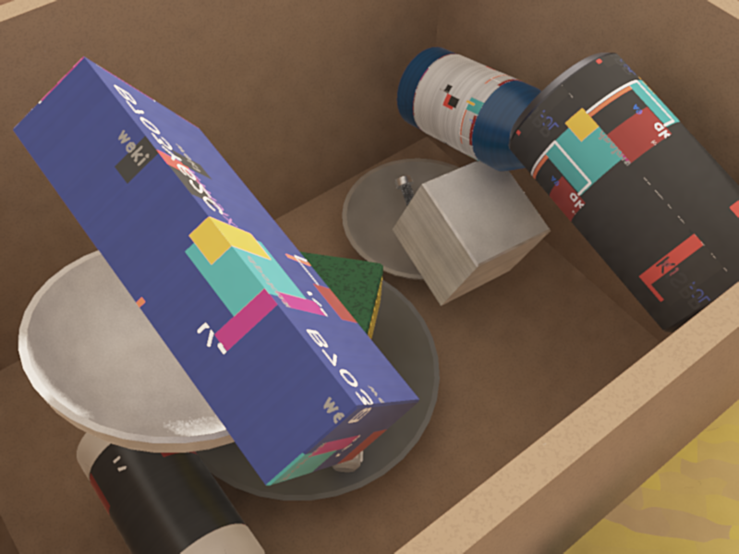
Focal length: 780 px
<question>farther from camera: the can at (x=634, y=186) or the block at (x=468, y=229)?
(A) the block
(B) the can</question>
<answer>(A) the block</answer>
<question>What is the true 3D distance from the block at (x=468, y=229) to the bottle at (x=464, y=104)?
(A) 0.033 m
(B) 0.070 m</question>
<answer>(B) 0.070 m</answer>
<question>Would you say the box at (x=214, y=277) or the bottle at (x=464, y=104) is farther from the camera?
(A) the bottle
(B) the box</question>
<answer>(A) the bottle</answer>
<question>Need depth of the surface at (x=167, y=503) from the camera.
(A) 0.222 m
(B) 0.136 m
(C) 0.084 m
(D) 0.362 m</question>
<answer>(D) 0.362 m</answer>
